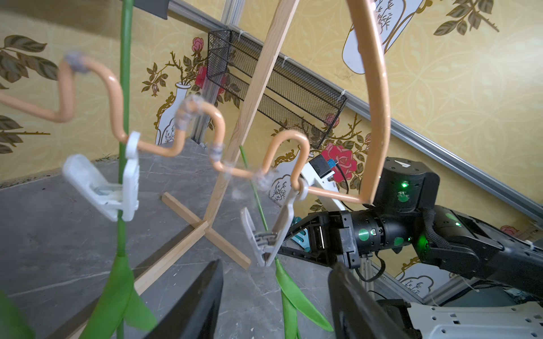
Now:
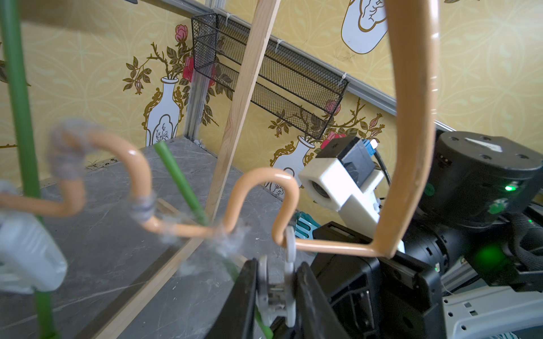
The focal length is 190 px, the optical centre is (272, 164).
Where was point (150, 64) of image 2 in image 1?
[167, 70]
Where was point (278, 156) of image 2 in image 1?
[278, 163]
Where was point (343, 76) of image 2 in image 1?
[342, 93]
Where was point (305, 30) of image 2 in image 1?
[309, 50]
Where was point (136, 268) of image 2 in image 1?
[141, 253]
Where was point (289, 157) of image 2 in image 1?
[289, 164]
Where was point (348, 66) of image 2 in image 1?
[347, 84]
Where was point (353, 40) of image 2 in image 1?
[352, 61]
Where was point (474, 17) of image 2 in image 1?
[460, 49]
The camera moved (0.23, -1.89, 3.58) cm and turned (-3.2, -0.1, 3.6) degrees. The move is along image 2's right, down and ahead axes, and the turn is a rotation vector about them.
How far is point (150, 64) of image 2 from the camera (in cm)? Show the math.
In image 1: (167, 70)
Lens distortion: small, but non-square pixels can throw off triangulation
Depth ~ 50.6 cm
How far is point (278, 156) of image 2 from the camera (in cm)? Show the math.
In image 1: (278, 163)
Lens distortion: small
Corrected for the turn = (278, 163) rotated by (3.2, 0.1, -3.6) degrees = (278, 152)
Disparity in y = 152 - 156 = -4 px, too small to triangulate
Depth ~ 68.7 cm
